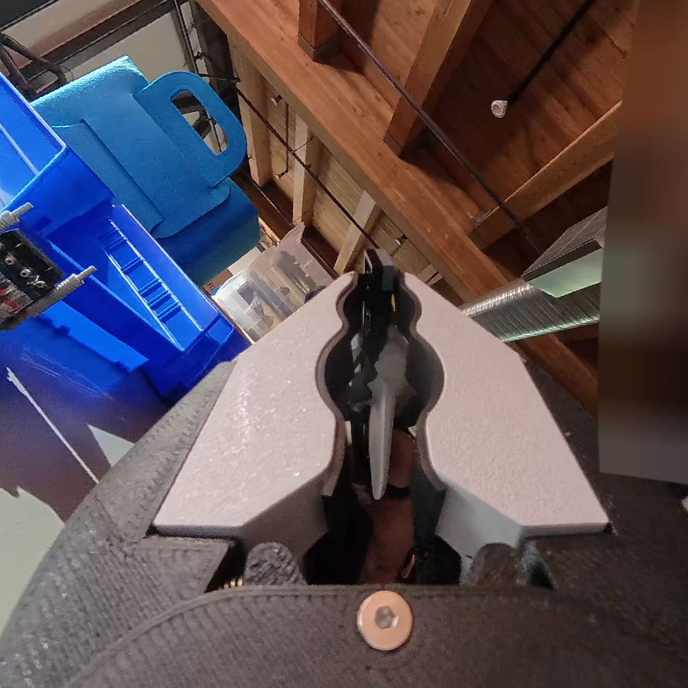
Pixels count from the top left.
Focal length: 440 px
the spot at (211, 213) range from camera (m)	0.72
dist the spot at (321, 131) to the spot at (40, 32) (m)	2.65
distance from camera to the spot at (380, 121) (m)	4.18
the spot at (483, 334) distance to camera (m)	0.10
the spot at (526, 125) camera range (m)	3.07
